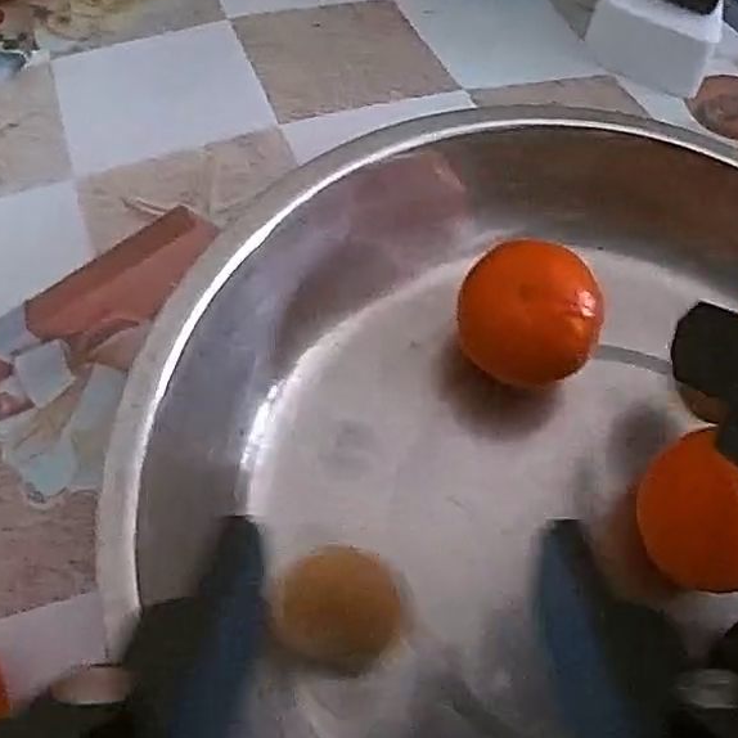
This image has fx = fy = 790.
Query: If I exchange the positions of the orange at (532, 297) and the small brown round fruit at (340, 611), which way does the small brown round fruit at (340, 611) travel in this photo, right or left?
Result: right
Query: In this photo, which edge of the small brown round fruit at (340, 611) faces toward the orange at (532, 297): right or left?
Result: right
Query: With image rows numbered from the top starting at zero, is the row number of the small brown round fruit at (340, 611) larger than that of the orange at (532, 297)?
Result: yes
